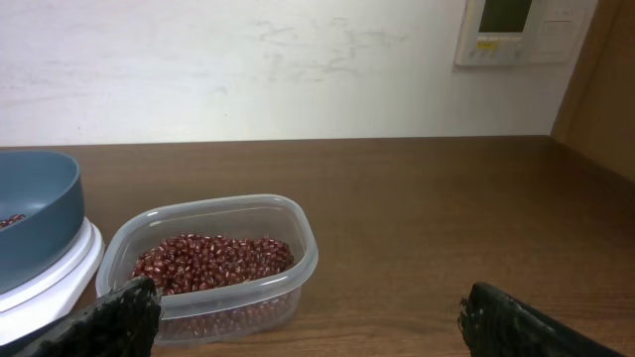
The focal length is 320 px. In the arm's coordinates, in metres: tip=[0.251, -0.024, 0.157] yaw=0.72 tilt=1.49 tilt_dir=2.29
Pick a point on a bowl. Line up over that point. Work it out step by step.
Bowl: pixel (41, 182)
Where the gripper would land: below the image
Error right in the image: about -0.289 m
Error up in the image: about 0.222 m
Image right, in the arm's axes = (cos(yaw), sin(yaw)) = (cos(0.72), sin(0.72)) = (0.752, 0.659)
Image up, in the arm's axes = (-sin(yaw), cos(yaw)) = (-0.659, 0.752)
Move = error right * image right + error up * image up = -0.289 * (0.752, 0.659) + 0.222 * (-0.659, 0.752) = (-0.364, -0.024) m
Goal = tip + move = (0.251, -0.024) + (-0.364, -0.024) = (-0.113, -0.048) m
Length of the move = sqrt((-0.364)^2 + (-0.024)^2) = 0.365 m
Already lined up (within 0.02 m)? 0.365 >= 0.02, so no
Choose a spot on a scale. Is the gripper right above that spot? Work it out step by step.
Scale: pixel (34, 303)
Where the gripper would land: below the image
Error right in the image: about -0.230 m
Error up in the image: about 0.110 m
Image right, in the arm's axes = (cos(yaw), sin(yaw)) = (cos(0.72), sin(0.72)) = (0.752, 0.659)
Image up, in the arm's axes = (-sin(yaw), cos(yaw)) = (-0.659, 0.752)
Move = error right * image right + error up * image up = -0.230 * (0.752, 0.659) + 0.110 * (-0.659, 0.752) = (-0.245, -0.069) m
Goal = tip + move = (0.251, -0.024) + (-0.245, -0.069) = (0.006, -0.093) m
Length of the move = sqrt((-0.245)^2 + (-0.069)^2) = 0.255 m
Lined up (within 0.02 m)? 0.255 >= 0.02, so no
